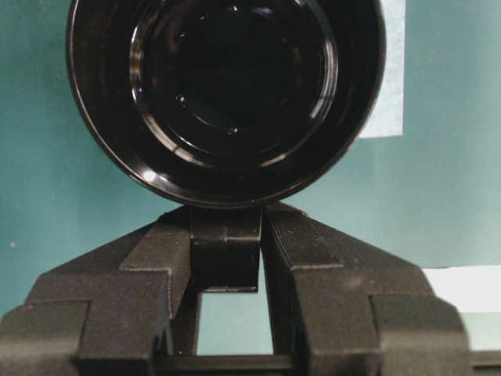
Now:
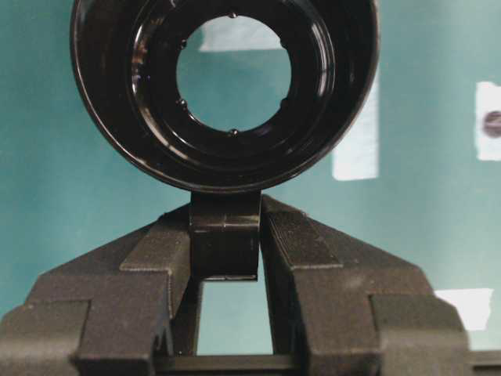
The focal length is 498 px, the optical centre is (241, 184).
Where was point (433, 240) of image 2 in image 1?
[450, 204]
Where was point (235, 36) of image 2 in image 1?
out of view
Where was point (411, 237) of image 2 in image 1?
[425, 202]
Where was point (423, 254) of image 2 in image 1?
[438, 221]
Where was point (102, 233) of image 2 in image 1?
[62, 195]
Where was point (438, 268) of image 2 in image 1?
[455, 237]
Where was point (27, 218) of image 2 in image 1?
out of view
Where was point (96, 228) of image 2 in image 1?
[55, 189]
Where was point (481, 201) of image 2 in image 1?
out of view
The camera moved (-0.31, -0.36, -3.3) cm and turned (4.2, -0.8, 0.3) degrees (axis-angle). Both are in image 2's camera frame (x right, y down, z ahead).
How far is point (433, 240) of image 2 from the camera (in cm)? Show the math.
Match in image 1: (450, 204)
Lens distortion: small
Corrected for the turn = (450, 204) rotated by (-4.2, 0.8, -0.3) degrees = (460, 240)
Shift in x = 460 − 433 = 27 px
Pixels from centre = 460 − 241 = 219 px
Depth = (focal length × move right − pixels from centre × move ahead) ÷ shift = (498 × (-0.31) − 219 × (-3.3)) ÷ 27 = (-154.38 − (-722.7)) ÷ 27 = 568.32 ÷ 27 = 21.0 cm
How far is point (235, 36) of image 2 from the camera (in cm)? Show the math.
Match in image 1: out of view, so can't triangulate
Depth by eye ≈ 20.8 cm
